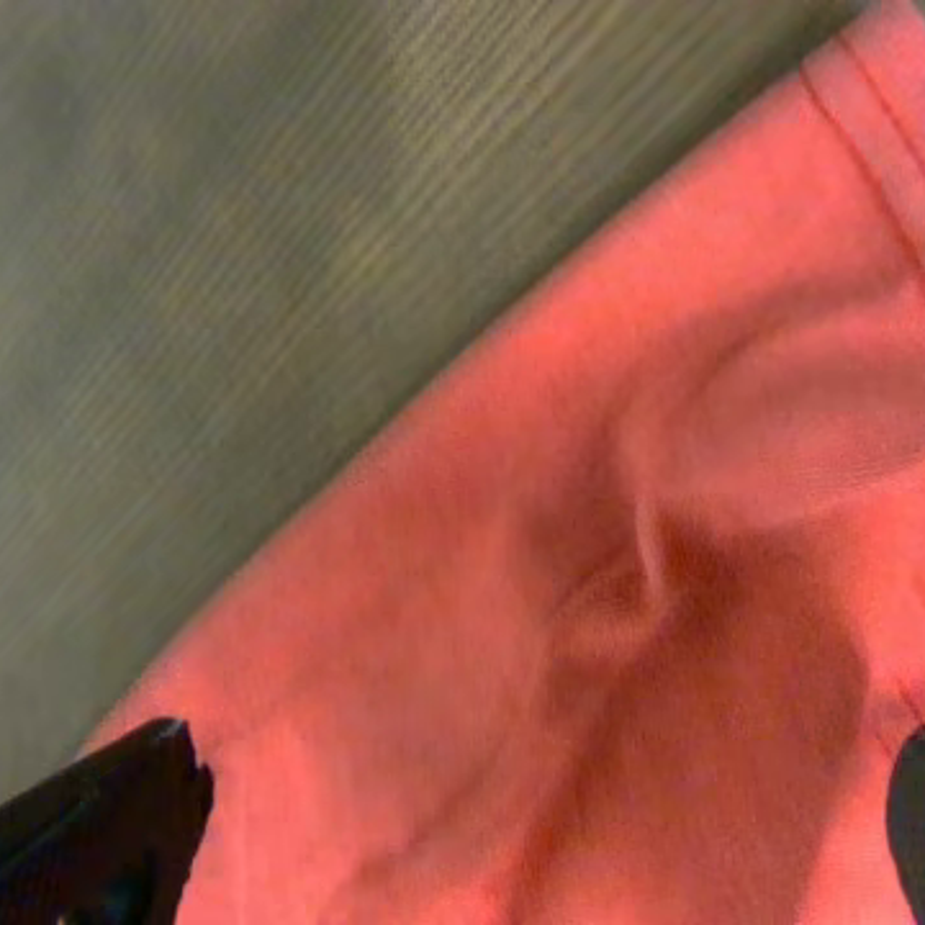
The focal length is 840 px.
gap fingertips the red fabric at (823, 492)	0.05 m
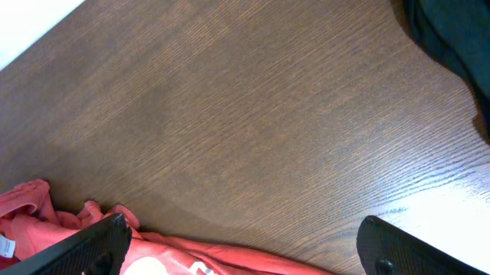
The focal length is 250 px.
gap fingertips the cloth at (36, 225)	0.31 m
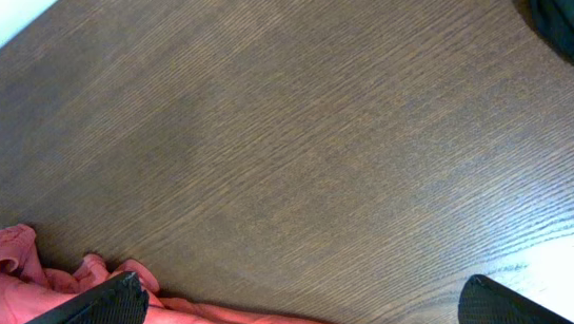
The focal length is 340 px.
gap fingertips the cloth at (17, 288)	0.31 m
